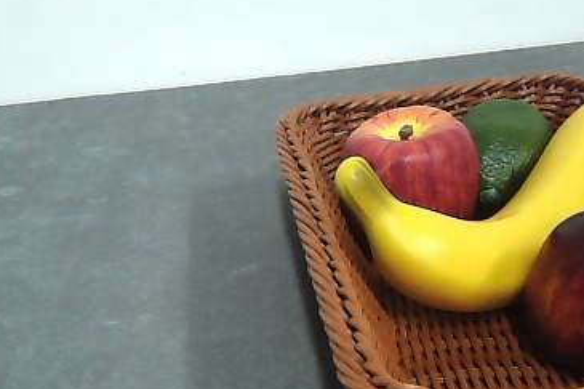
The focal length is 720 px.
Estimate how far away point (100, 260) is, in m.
0.429
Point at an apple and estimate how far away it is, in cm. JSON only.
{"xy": [420, 151], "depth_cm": 33.7}
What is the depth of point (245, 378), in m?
0.325
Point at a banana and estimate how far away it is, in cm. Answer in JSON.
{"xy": [458, 264], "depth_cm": 29.8}
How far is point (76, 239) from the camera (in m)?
0.454
